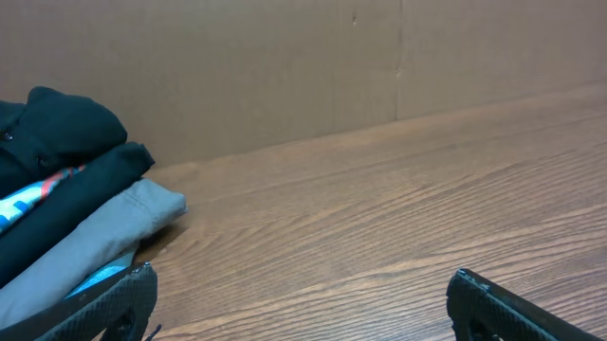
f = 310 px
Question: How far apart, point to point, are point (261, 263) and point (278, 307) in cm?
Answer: approximately 6.3cm

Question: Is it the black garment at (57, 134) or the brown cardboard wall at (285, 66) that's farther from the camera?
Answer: the brown cardboard wall

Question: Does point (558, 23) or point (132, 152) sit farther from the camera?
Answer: point (558, 23)

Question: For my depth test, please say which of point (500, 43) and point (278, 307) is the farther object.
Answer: point (500, 43)

